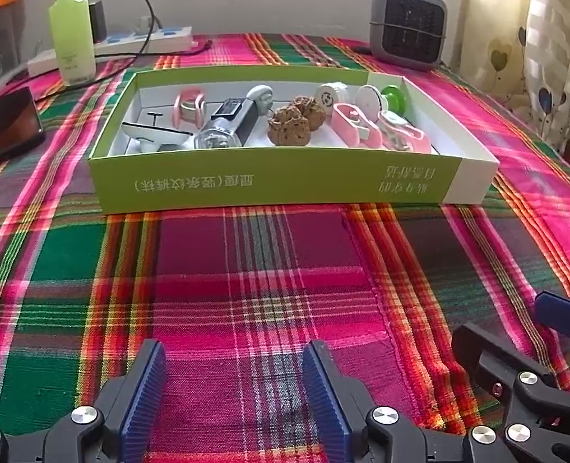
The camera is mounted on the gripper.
**Need depth of point <485, 207> from the camera.**
about 21.6 centimetres

**Camera distance of point <517, 325>?**
about 14.7 centimetres

**Which is farther from the spot the photo was taken from, point <410, 443> or point <462, 287>?**
point <462, 287>

**How far back from the lens is point <370, 244>?**
about 17.6 centimetres

